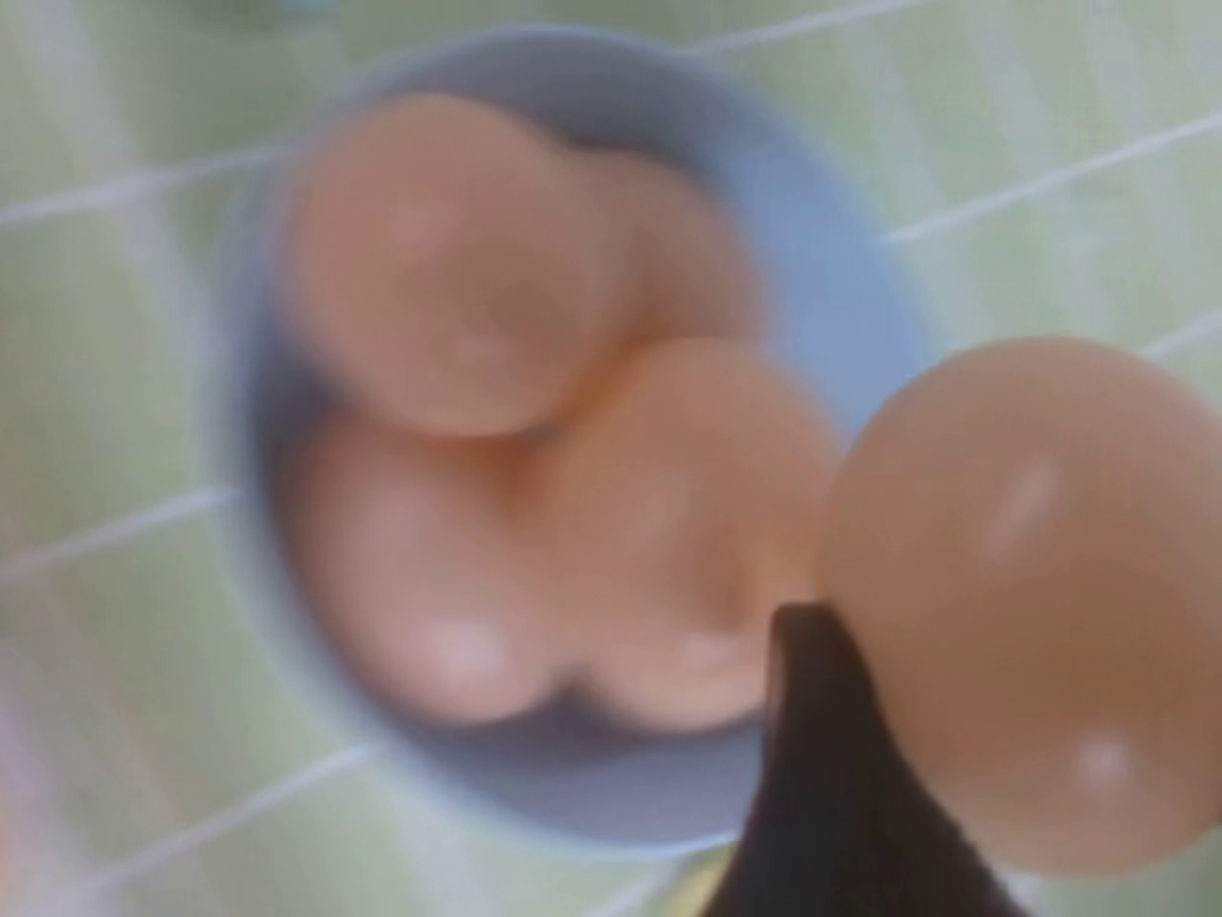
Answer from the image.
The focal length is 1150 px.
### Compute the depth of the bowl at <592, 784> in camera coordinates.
17.4 centimetres

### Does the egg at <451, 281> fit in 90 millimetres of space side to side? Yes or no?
yes

